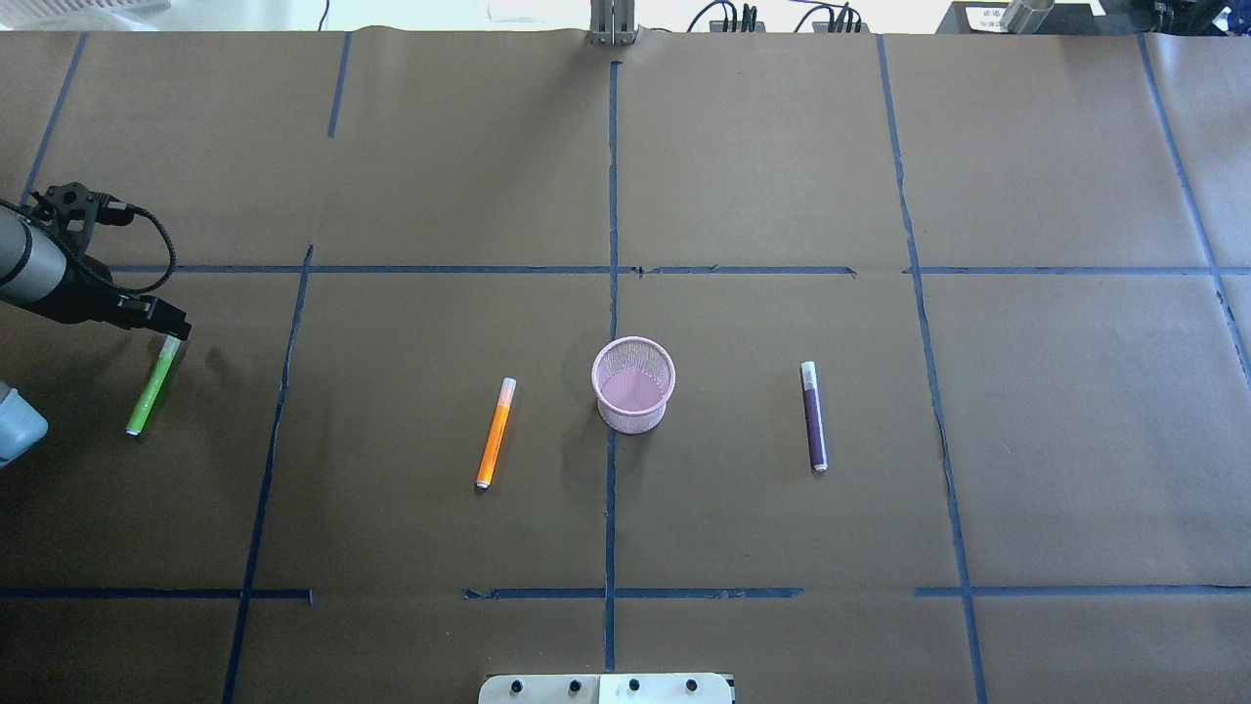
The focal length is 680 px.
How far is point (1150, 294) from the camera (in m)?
0.896
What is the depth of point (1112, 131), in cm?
98.1
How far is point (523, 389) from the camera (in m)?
0.840
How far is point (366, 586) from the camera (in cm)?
75.8
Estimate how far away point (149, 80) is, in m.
0.995
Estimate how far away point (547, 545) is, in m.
0.779
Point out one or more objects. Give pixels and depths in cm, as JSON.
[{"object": "aluminium frame post", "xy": [613, 22], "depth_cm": 98.8}, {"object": "white plastic basket", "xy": [39, 9], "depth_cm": 112.9}]
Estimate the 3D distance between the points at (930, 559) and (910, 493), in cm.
7.5
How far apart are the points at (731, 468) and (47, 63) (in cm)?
115.6
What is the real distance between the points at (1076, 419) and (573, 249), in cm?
66.1
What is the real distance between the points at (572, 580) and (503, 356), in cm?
28.2
